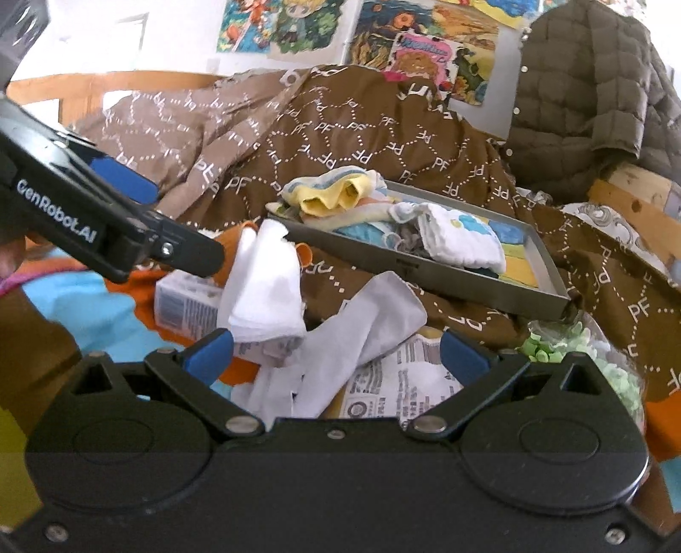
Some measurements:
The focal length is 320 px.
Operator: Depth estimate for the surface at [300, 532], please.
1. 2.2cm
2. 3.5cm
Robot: 2
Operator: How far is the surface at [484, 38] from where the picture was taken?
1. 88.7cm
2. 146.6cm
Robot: 1
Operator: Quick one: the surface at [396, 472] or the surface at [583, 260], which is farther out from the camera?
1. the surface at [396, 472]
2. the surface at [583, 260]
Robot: 2
